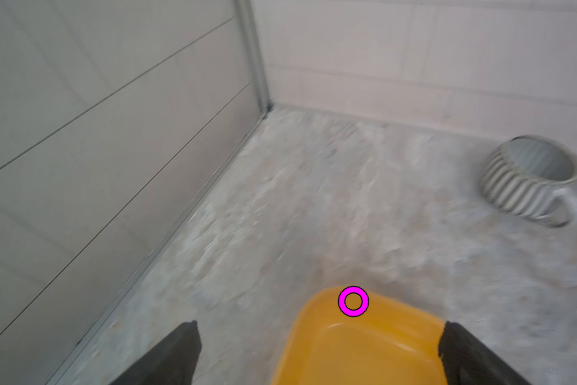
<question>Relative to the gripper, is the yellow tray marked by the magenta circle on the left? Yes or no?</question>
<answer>No.</answer>
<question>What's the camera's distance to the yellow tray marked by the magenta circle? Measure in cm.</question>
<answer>26.3 cm.</answer>
